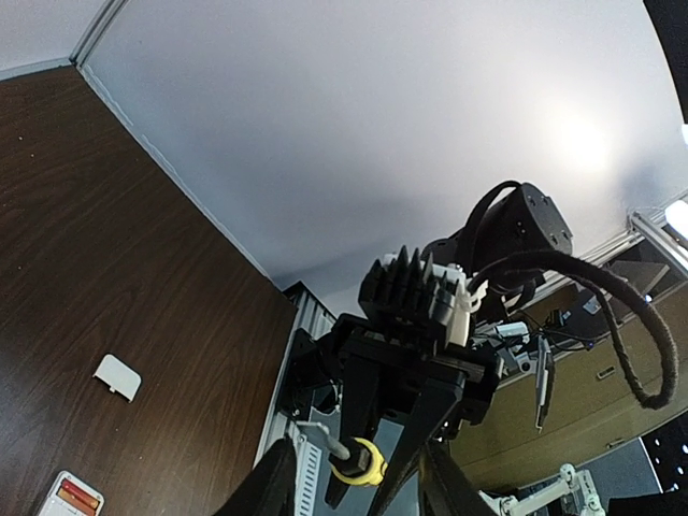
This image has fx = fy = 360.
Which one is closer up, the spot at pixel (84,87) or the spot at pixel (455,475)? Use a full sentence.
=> Comparing the spot at pixel (84,87) with the spot at pixel (455,475), the nearer to the camera is the spot at pixel (455,475).
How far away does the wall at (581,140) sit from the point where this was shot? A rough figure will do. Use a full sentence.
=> The distance between the lens and the wall at (581,140) is 572 millimetres.
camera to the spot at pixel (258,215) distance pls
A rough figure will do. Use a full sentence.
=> From the look of it, the spot at pixel (258,215) is 712 millimetres from the camera.
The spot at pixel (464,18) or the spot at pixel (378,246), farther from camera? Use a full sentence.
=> Comparing how far the spot at pixel (464,18) and the spot at pixel (378,246) are from the camera, the farther is the spot at pixel (378,246).
